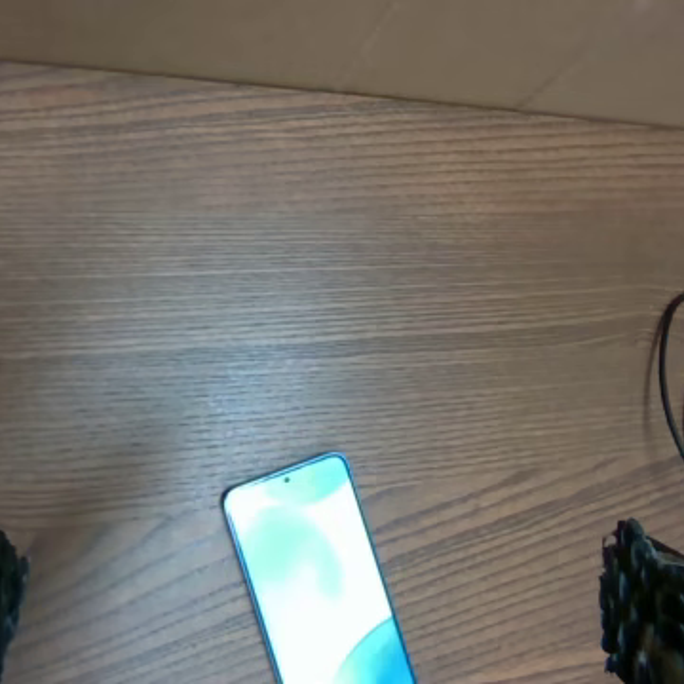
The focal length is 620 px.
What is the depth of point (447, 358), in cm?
40.5
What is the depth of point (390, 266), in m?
0.400
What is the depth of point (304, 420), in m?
0.366
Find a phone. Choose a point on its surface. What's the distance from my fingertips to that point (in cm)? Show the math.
Where the fingertips would meet: pixel (310, 561), depth ≈ 9.5 cm
Phone: pixel (301, 534), depth ≈ 34.6 cm
Forward = object depth − fingertip depth = 34.6 − 9.5 = 25.1 cm
Right of the fingertips ≈ -0.8 cm
Down from the fingertips ≈ 7.4 cm
Distance = √(forward² + right² + down²) = √(25.1² + (-0.8)² + 7.4²) = 26.2 cm
